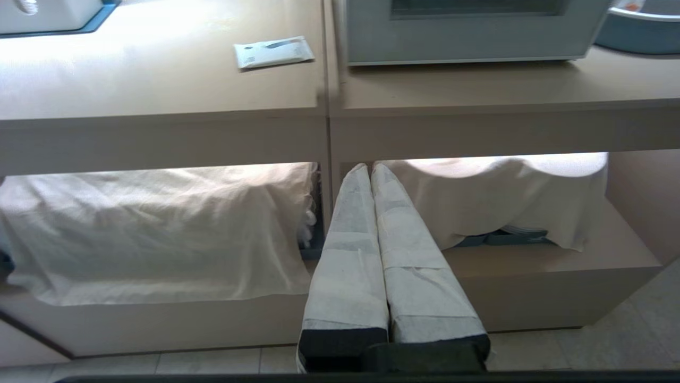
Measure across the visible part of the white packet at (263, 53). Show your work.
Real size ≈ 12.0 cm
Opposite edges: (236, 57), (309, 48)
Apparent size = √((309 − 236)² + (57 − 48)²) = 74 px
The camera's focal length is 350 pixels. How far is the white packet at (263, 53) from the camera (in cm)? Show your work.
Depth = focal length × real size / apparent size = 350 × 12.0 / 74 = 56.8 cm
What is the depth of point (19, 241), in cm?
78.2
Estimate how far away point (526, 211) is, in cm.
80.4
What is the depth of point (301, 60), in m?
0.553
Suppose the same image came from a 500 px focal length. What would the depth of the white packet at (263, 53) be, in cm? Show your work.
Depth = focal length × real size / apparent size = 500 × 12.0 / 74 = 81.1 cm
